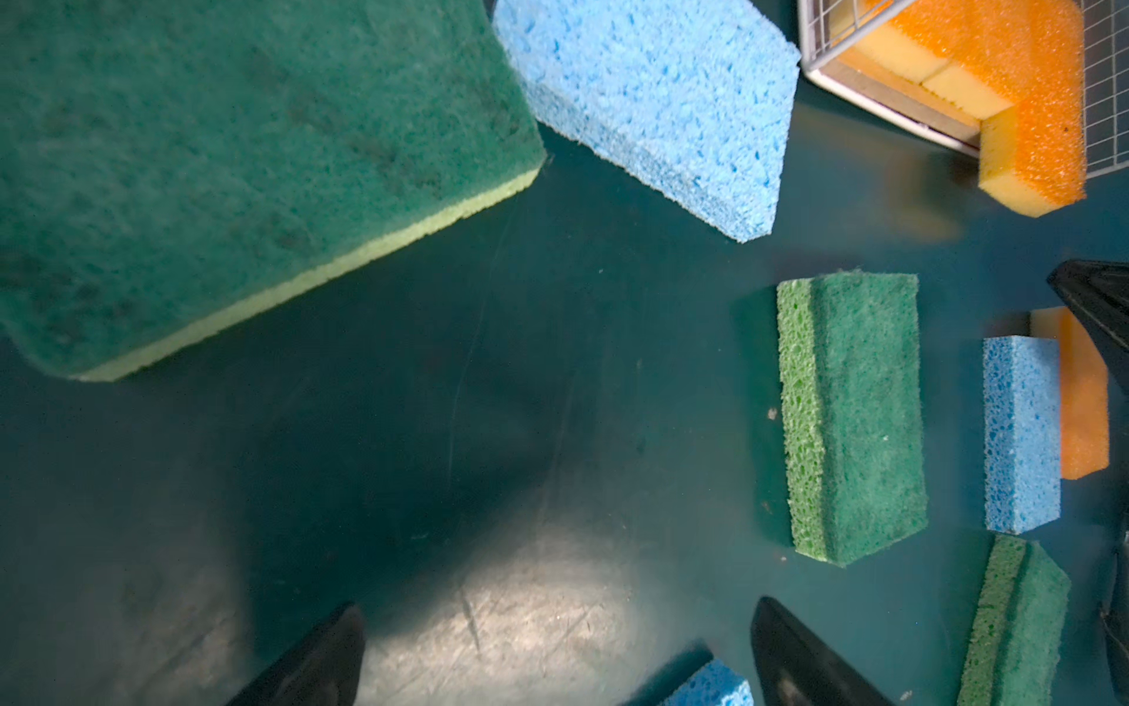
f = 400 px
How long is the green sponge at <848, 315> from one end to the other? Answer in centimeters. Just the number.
11

